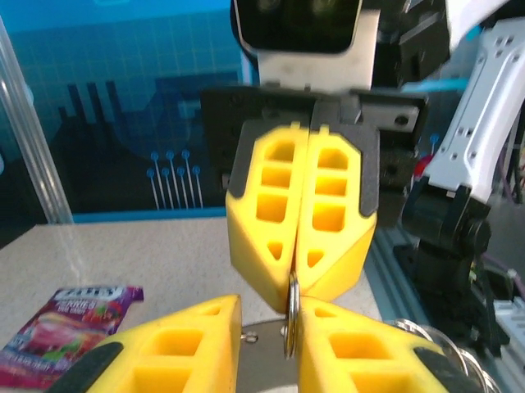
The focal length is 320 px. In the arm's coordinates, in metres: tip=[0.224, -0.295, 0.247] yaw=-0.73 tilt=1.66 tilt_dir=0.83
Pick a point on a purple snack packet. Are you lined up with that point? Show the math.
Purple snack packet: at (79, 317)
Where the gripper would land if lowered vertically: (266, 313)
Gap right in the image ≈ -0.263 m
Gap up in the image ≈ 0.238 m
Image right, in the arm's axes = (cos(yaw), sin(yaw)) = (cos(-0.73), sin(-0.73)) = (0.745, -0.667)
Image up, in the arm's axes = (-sin(yaw), cos(yaw)) = (0.667, 0.745)
Move = gap right · image right + gap up · image up = -0.263 · (0.745, -0.667) + 0.238 · (0.667, 0.745) = (-0.037, 0.353) m
New position = tip + move = (0.224, -0.295) + (-0.037, 0.353) = (0.187, 0.058) m
Length of the move = √((-0.037)² + 0.353²) = 0.355 m
Lined up (within 0.02 m)? 0.355 ≥ 0.02, so no
